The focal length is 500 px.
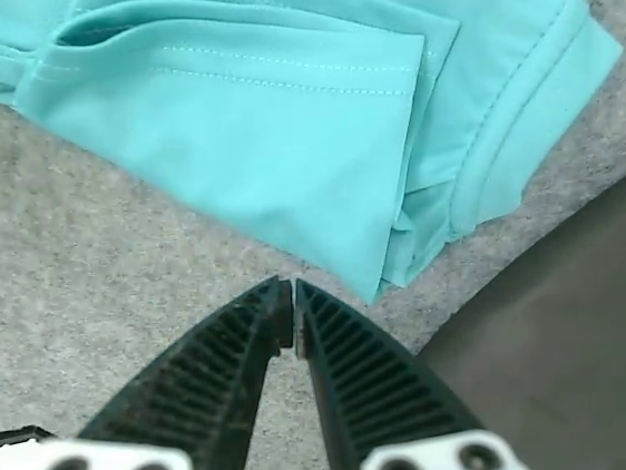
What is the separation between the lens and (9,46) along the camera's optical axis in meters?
0.16

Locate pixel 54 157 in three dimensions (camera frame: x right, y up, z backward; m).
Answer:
(-0.094, 0.028, -0.186)

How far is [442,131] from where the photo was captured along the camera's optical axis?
155 millimetres

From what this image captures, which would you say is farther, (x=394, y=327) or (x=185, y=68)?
(x=394, y=327)

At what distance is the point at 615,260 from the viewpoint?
0.18 metres

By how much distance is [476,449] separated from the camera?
0.08 m

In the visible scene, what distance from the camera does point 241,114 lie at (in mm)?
159

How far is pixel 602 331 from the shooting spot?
190 millimetres

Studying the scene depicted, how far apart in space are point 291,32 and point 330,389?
0.11 meters

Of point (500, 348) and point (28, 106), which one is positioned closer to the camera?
point (28, 106)

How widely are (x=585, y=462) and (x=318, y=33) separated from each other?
21.1 cm

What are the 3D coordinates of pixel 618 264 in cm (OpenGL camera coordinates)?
(10.8, -1.0, -17.7)

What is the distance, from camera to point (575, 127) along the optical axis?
0.17 meters

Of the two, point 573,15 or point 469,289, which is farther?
point 469,289

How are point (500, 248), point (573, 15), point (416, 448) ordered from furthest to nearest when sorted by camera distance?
point (500, 248), point (573, 15), point (416, 448)

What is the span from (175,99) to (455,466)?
131 mm

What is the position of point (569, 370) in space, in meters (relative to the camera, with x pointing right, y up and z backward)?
(0.101, -0.053, -0.199)

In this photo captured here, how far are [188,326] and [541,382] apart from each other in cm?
14.6

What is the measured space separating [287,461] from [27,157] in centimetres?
18.1

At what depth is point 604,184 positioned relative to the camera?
0.592 feet

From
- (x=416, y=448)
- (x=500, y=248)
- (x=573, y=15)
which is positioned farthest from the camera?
(x=500, y=248)

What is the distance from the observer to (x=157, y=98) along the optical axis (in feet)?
0.53

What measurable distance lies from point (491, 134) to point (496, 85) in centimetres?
1.5
